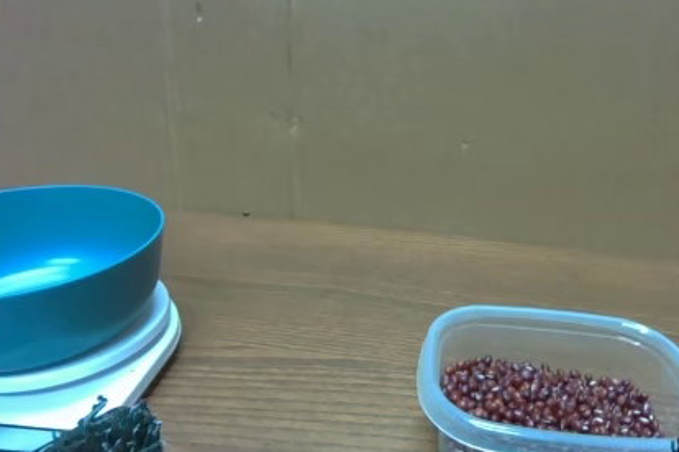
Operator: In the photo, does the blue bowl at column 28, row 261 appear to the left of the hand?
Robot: Yes
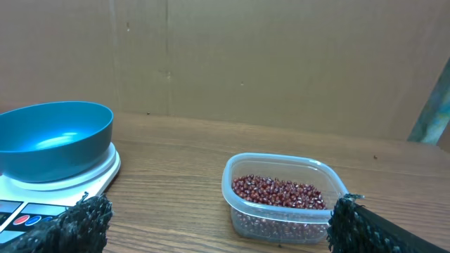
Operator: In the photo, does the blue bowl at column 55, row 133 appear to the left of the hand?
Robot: Yes
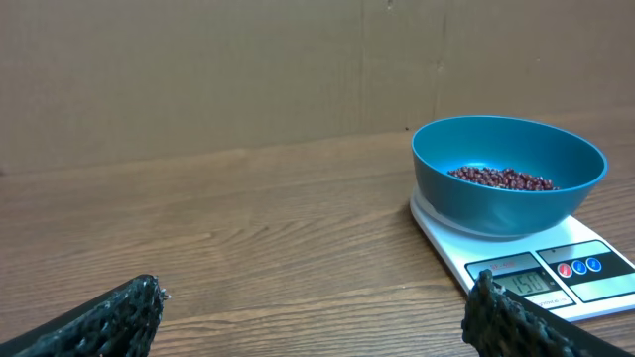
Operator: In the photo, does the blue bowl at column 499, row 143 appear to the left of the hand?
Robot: No
